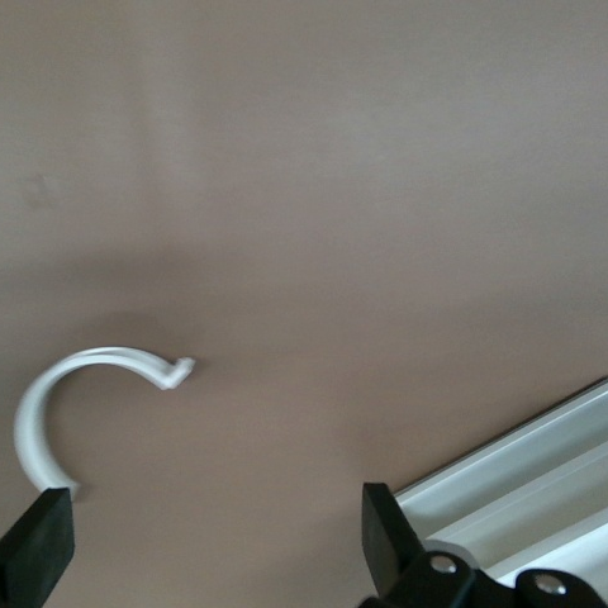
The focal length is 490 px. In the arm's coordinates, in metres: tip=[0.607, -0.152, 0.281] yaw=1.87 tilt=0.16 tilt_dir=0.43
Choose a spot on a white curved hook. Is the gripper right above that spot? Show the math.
White curved hook: at (32, 421)
Going straight down, the gripper lands at: (232, 301)
Offset right in the picture ≈ -0.187 m
Offset up in the picture ≈ -0.104 m
Picture right, in the arm's axes = (cos(yaw), sin(yaw)) = (cos(1.87), sin(1.87)) = (-0.295, 0.956)
Picture up, in the arm's axes = (-sin(yaw), cos(yaw)) = (-0.956, -0.295)
Move = offset right · picture right + offset up · picture up = -0.187 · (-0.295, 0.956) + (-0.104) · (-0.956, -0.295) = (0.155, -0.148) m
Goal = tip + move = (0.607, -0.152) + (0.155, -0.148) = (0.762, -0.300) m
Distance to move = √(0.155² + (-0.148)²) = 0.214 m
Lined up (within 0.02 m)? 0.214 ≥ 0.02, so no
